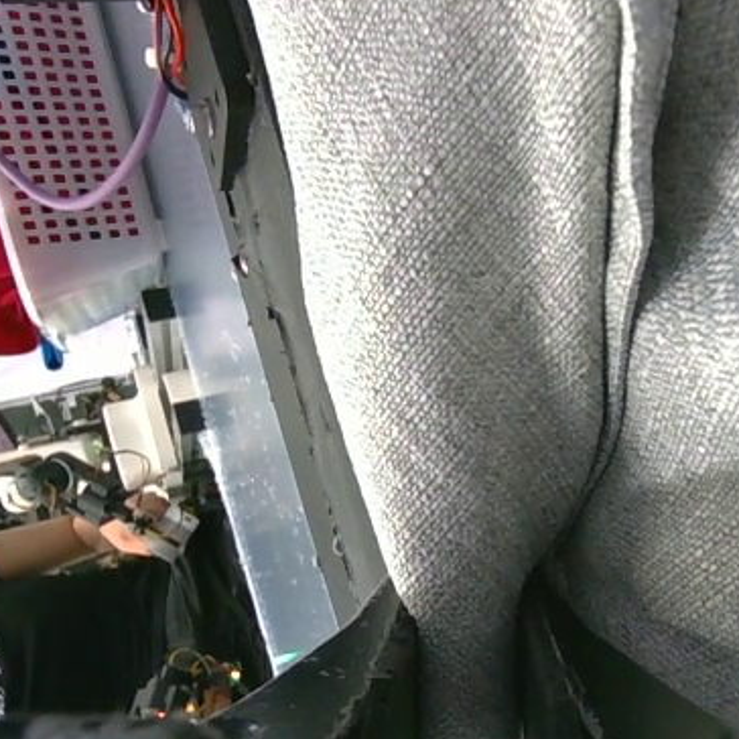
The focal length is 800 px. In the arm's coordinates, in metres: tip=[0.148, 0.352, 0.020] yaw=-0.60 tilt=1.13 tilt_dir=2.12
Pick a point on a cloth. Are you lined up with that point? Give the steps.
Cloth: at (711, 285)
Spot straight below the gripper: (534, 560)
Error right in the image ≈ 0.041 m
Error up in the image ≈ 0.063 m
Image right, in the arm's axes = (cos(yaw), sin(yaw)) = (cos(-0.60), sin(-0.60)) = (0.825, -0.565)
Image up, in the arm's axes = (-sin(yaw), cos(yaw)) = (0.565, 0.825)
Move = error right · image right + error up · image up = 0.041 · (0.825, -0.565) + 0.063 · (0.565, 0.825) = (0.069, 0.029) m
New position = tip + move = (0.148, 0.352) + (0.069, 0.029) = (0.217, 0.381) m
Distance to move = √(0.069² + 0.029²) = 0.075 m
Lined up (within 0.02 m)? 0.075 ≥ 0.02, so no
